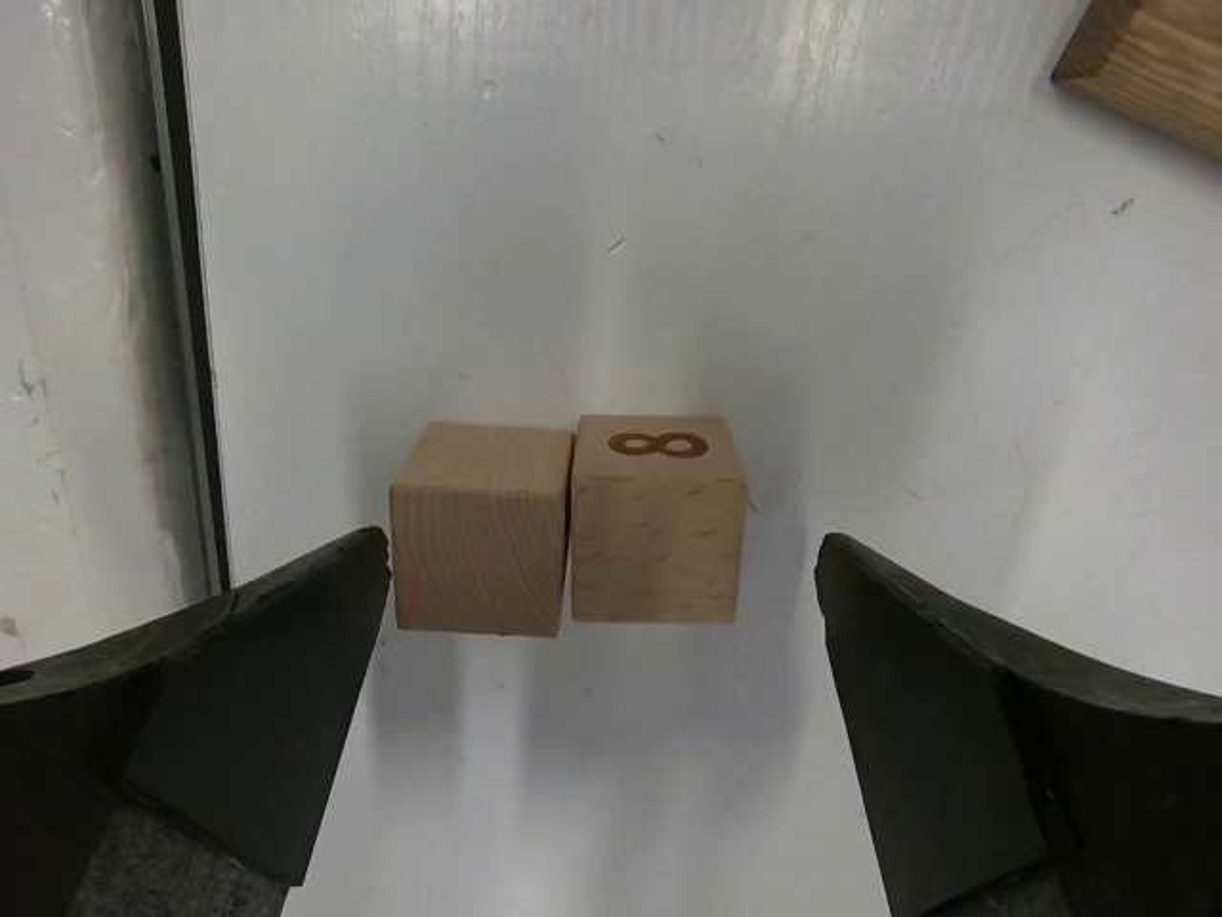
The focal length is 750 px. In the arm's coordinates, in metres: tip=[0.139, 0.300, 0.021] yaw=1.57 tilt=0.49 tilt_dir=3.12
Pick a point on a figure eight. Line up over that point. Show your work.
Figure eight: at (661, 522)
Going straight down, the gripper lands at: (599, 547)
Gap right in the image ≈ 0.012 m
Gap up in the image ≈ 0.015 m
Image right, in the arm's axes = (cos(yaw), sin(yaw)) = (cos(1.57), sin(1.57)) = (0.001, 1.000)
Image up, in the arm's axes = (-sin(yaw), cos(yaw)) = (-1.000, 0.001)
Move = gap right × image right + gap up × image up = 0.012 × (0.001, 1.000) + 0.015 × (-1.000, 0.001) = (-0.015, 0.012) m
Target = tip + move = (0.139, 0.300) + (-0.015, 0.012) = (0.124, 0.312) m
Distance to move = √((-0.015)² + 0.012²) = 0.019 m
Lined up before the move (within 0.02 m)? 0.019 < 0.02, so yes
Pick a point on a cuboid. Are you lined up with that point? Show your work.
Cuboid: at (1146, 67)
Going straight down, the gripper lands at: (599, 547)
Gap right in the image ≈ 0.086 m
Gap up in the image ≈ 0.085 m
Image right, in the arm's axes = (cos(yaw), sin(yaw)) = (cos(1.57), sin(1.57)) = (0.001, 1.000)
Image up, in the arm's axes = (-sin(yaw), cos(yaw)) = (-1.000, 0.001)
Move = gap right × image right + gap up × image up = 0.086 × (0.001, 1.000) + 0.085 × (-1.000, 0.001) = (-0.085, 0.086) m
Target = tip + move = (0.139, 0.300) + (-0.085, 0.086) = (0.054, 0.386) m
Distance to move = √((-0.085)² + 0.086²) = 0.121 m
Lined up (within 0.02 m)? 0.121 ≥ 0.02, so no
